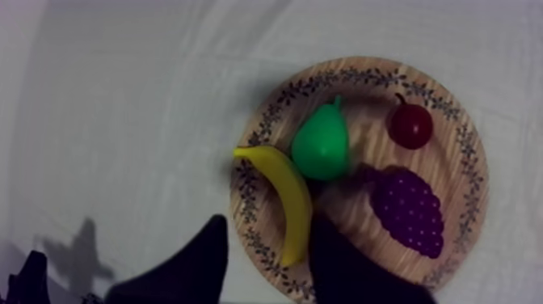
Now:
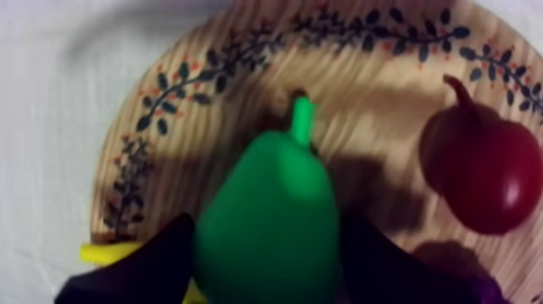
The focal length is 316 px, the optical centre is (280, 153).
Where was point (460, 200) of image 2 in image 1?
[395, 131]
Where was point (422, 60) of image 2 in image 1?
[386, 87]
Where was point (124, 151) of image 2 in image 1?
[268, 110]
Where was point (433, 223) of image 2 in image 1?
[393, 156]
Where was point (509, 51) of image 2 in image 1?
[425, 84]
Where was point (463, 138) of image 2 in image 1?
[397, 111]
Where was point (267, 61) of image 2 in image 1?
[330, 84]
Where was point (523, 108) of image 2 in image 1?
[433, 107]
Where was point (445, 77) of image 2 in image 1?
[395, 93]
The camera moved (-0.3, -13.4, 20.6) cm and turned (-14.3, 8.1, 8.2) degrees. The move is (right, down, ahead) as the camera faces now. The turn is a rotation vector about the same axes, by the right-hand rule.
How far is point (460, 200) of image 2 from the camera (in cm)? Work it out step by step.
Match in image 1: (395, 131)
Lens distortion: too large to triangulate
Depth by eye ≈ 10.7 cm
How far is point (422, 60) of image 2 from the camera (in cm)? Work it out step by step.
Match in image 1: (386, 87)
Lens distortion: too large to triangulate
Depth by eye ≈ 12.0 cm
